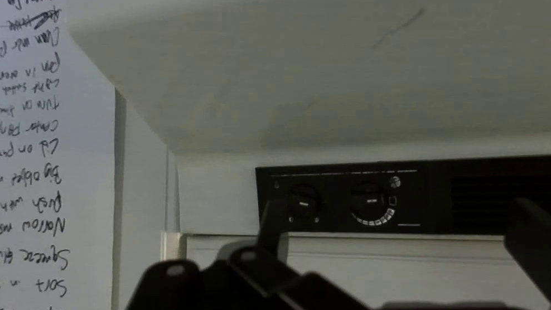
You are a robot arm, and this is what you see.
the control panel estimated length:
12.9 cm
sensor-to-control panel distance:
29.8 cm
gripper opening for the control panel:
4.9 cm
